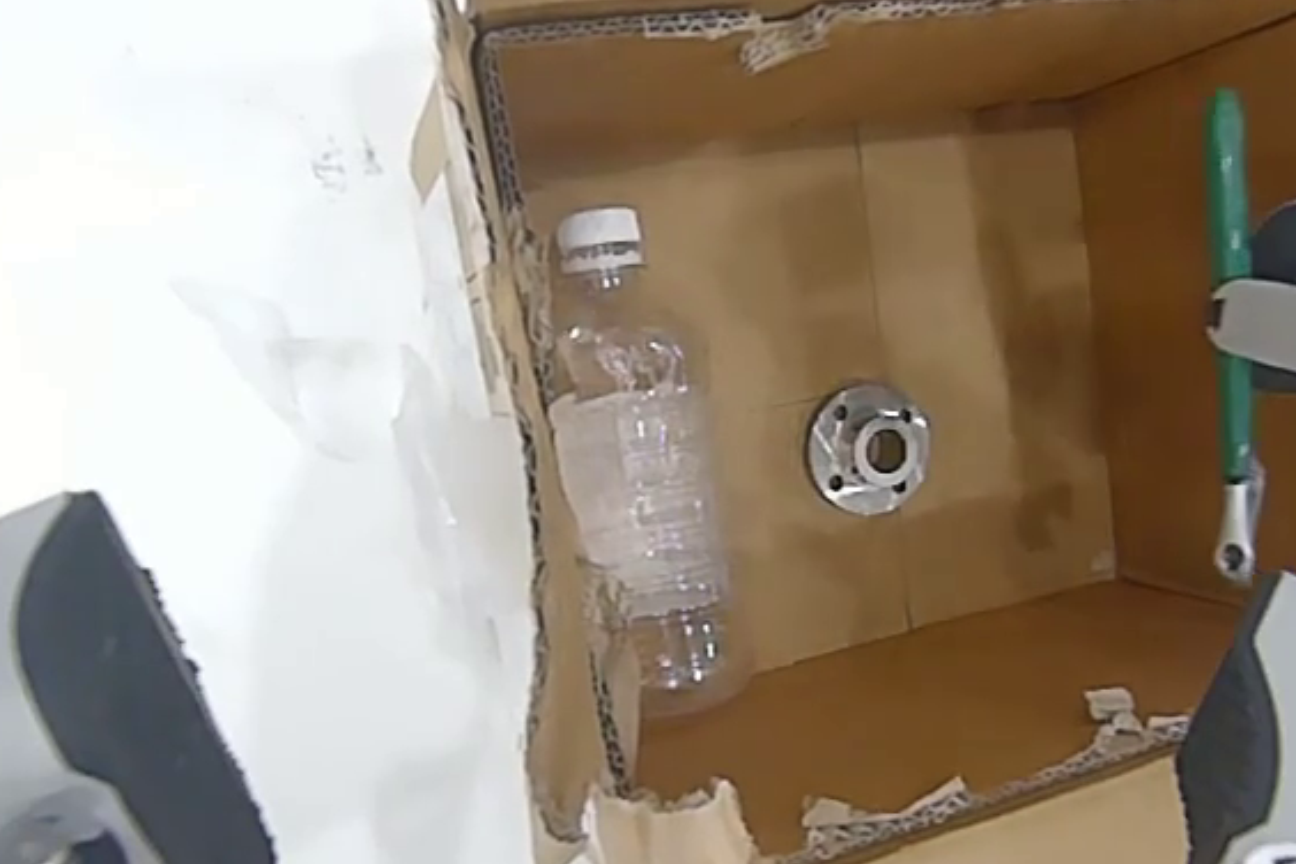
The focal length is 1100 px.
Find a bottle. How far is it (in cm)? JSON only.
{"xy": [630, 414], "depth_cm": 39.7}
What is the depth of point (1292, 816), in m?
0.09
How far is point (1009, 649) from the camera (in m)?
0.46
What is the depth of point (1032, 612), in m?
0.50
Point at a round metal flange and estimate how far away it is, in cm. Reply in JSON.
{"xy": [865, 440], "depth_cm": 46.8}
